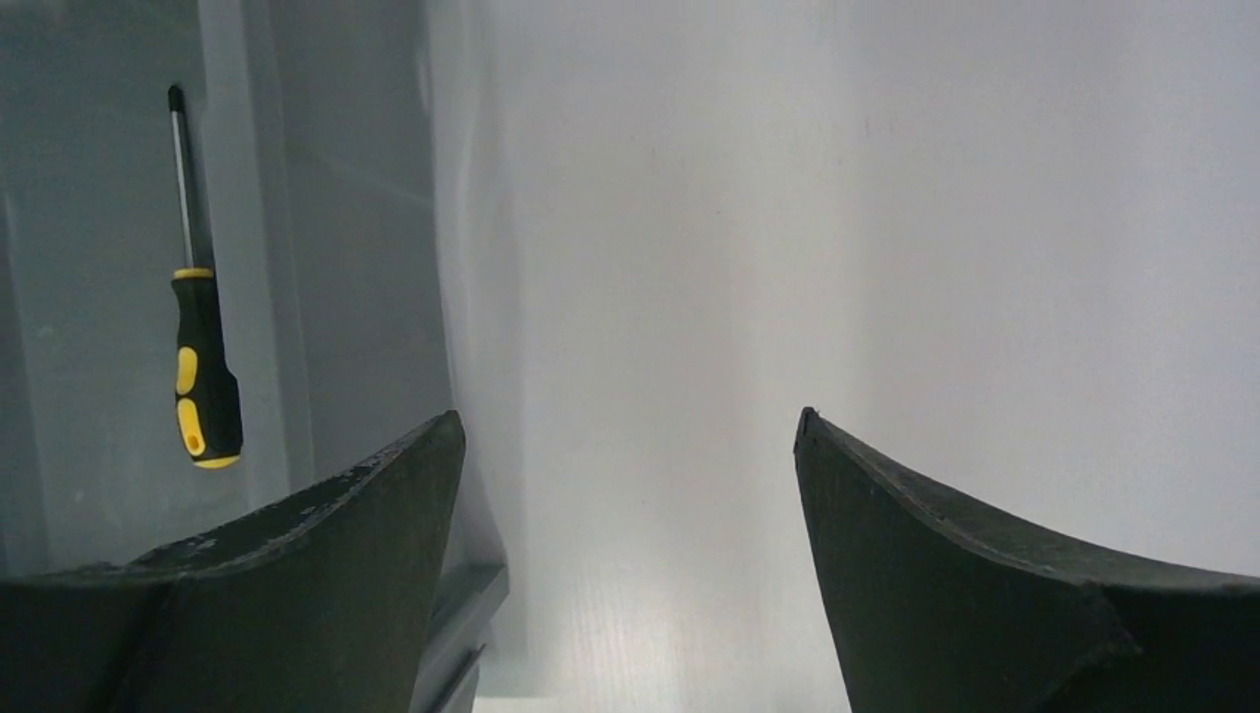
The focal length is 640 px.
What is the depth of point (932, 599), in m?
0.08
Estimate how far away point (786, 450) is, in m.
0.32
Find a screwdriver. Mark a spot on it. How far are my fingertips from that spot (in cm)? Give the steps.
Where the fingertips would meet: at (628, 429), depth ~ 14.9 cm
Screwdriver: at (207, 397), depth ~ 31.8 cm
Forward = object depth - fingertip depth = 31.8 - 14.9 = 16.9 cm
Right of the fingertips ~ -21.3 cm
Down from the fingertips ~ 0.3 cm
Distance = sqrt(forward**2 + right**2 + down**2) = sqrt(16.9**2 + (-21.3)**2 + 0.3**2) = 27.2 cm
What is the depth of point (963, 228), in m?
0.31
